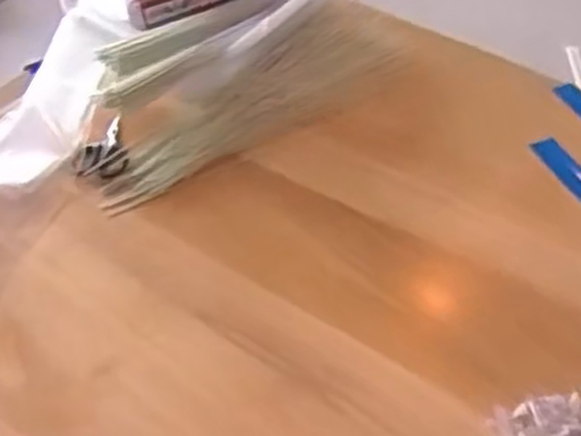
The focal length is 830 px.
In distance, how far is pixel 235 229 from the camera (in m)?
0.881

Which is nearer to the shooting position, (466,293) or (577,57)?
(466,293)

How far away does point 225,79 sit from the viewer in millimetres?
975

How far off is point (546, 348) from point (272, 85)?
0.409 m

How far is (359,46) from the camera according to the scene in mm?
1057

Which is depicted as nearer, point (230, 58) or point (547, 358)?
point (547, 358)

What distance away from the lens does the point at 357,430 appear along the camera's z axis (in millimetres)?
717

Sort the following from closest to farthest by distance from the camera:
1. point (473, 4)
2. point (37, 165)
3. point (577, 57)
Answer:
point (37, 165)
point (577, 57)
point (473, 4)

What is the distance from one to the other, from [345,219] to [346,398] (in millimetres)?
226

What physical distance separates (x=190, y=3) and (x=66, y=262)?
1.252 ft

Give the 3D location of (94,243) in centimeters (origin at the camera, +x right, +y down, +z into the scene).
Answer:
(-20.4, 2.8, 85.2)

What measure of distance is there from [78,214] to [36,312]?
13.3 centimetres

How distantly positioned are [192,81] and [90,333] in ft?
1.106

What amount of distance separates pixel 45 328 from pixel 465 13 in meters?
1.735

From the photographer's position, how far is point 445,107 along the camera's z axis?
100.9 centimetres

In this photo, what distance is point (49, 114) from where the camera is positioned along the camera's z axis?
939 mm

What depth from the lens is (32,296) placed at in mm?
795

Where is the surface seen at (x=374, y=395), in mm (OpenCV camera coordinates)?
(69, 152, 741)

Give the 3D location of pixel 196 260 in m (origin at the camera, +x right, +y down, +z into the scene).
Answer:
(-0.096, 0.044, 0.843)

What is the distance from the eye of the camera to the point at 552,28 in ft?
7.309

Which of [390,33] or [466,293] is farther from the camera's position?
[390,33]

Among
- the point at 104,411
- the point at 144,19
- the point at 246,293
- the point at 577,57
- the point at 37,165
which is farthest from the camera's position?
the point at 577,57

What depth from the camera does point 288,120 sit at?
38.15 inches
